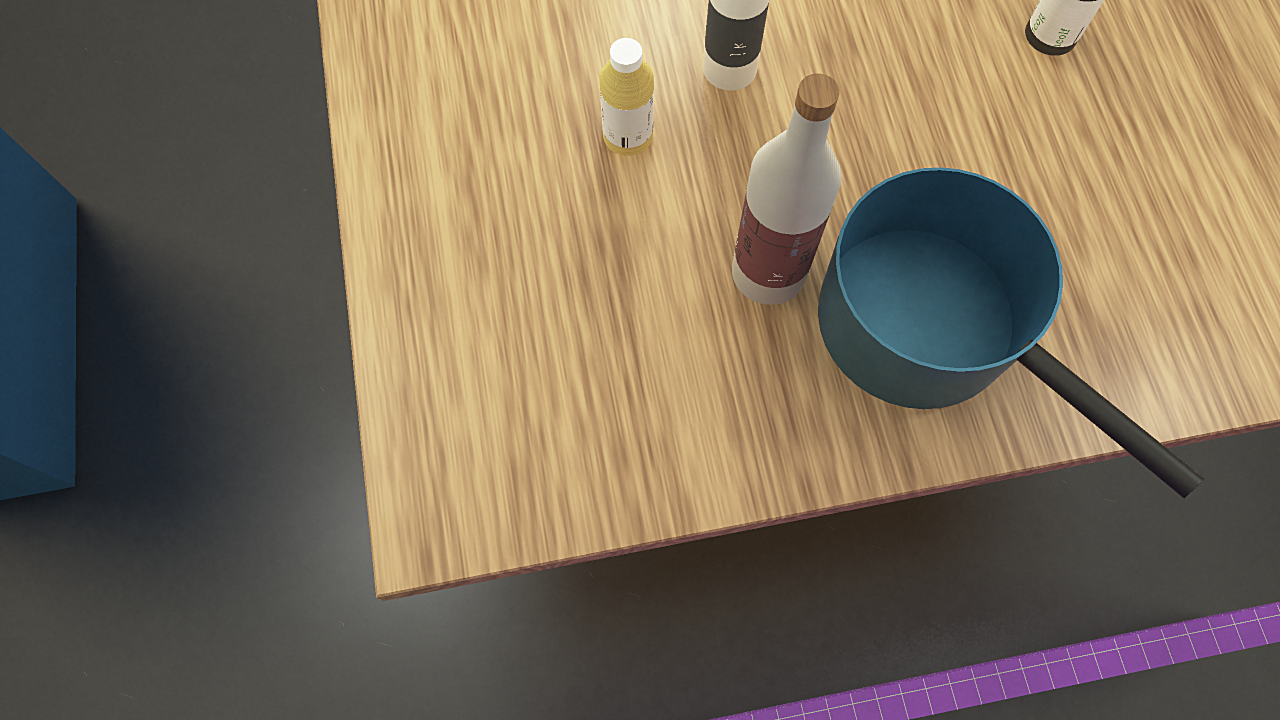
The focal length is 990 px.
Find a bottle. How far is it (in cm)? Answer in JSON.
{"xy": [789, 199], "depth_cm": 80.8}
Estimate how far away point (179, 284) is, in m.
1.69
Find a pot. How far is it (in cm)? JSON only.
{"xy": [957, 302], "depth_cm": 98.8}
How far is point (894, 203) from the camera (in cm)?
95.9
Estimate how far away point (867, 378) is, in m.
0.93
